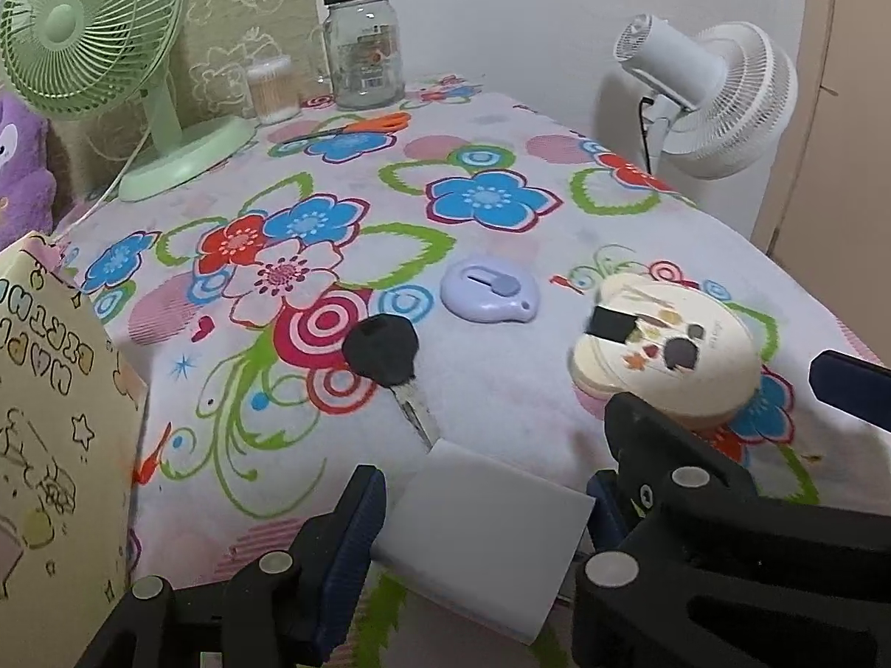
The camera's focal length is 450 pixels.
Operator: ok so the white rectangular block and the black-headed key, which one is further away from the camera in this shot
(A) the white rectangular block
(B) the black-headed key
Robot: B
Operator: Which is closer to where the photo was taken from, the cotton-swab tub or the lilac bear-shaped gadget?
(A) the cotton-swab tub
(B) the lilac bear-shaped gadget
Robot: B
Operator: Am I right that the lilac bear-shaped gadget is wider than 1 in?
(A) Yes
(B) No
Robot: A
